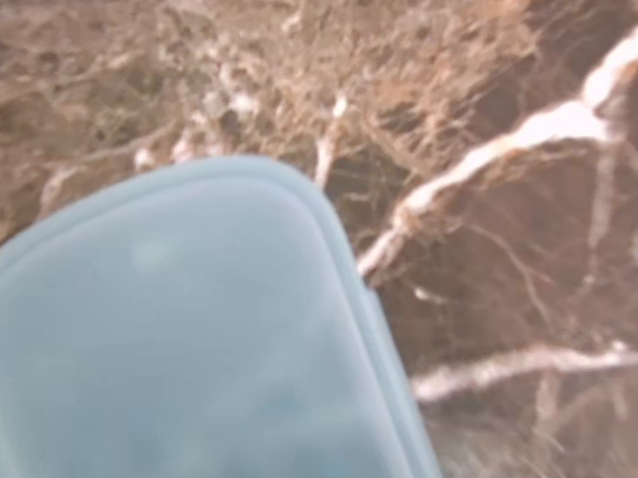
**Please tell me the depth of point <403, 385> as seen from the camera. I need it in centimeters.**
roughly 11.9 centimeters

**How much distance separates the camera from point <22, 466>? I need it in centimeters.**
roughly 10.8 centimeters

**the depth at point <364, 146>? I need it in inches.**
roughly 4.9 inches

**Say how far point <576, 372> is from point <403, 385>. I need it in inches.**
roughly 1.4 inches

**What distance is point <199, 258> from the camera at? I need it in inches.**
roughly 4.6 inches

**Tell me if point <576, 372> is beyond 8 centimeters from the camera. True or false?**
true

